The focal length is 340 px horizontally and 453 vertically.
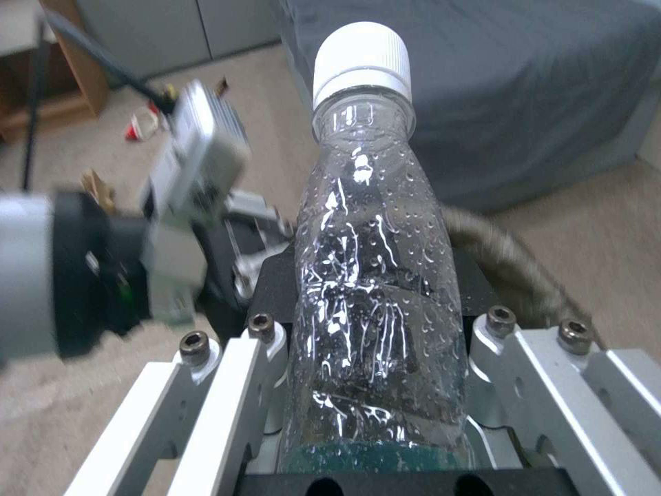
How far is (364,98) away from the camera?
14.9 cm

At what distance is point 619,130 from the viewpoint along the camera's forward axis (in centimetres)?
68.1

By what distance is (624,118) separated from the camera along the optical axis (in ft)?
2.189

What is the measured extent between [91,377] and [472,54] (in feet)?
2.819

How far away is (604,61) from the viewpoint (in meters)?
0.587

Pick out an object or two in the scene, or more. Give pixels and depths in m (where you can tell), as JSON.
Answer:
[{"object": "clear plastic bottle", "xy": [376, 276]}, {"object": "red-and-white packet", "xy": [141, 127], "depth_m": 1.314}]

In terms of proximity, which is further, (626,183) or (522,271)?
(626,183)

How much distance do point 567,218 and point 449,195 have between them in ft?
1.133

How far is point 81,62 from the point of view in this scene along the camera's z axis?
4.831ft

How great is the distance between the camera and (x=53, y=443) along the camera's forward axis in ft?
1.850

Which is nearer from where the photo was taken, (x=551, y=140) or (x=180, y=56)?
(x=551, y=140)

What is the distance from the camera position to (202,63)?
67.86 inches

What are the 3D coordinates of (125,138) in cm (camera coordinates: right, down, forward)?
(-80.0, -31.9, 128.8)

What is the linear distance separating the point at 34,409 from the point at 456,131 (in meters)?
0.838

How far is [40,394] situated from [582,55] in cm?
108.3

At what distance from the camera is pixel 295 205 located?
902mm

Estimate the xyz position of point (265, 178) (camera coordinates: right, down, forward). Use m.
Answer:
(-0.199, -0.155, 1.004)

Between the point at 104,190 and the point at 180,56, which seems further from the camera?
the point at 180,56
